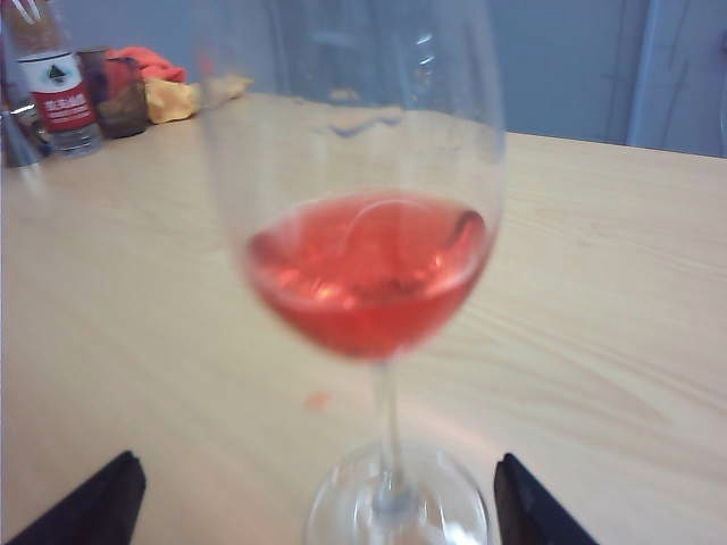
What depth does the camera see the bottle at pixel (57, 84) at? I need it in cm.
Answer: Depth: 66.7 centimeters.
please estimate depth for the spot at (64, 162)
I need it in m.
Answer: About 0.696 meters from the camera.
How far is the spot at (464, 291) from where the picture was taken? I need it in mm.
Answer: 332 millimeters or so.
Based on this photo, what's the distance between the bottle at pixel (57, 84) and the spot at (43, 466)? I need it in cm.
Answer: 58.6 centimeters
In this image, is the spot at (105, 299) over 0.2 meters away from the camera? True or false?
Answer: true
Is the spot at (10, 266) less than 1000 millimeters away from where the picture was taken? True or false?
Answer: true
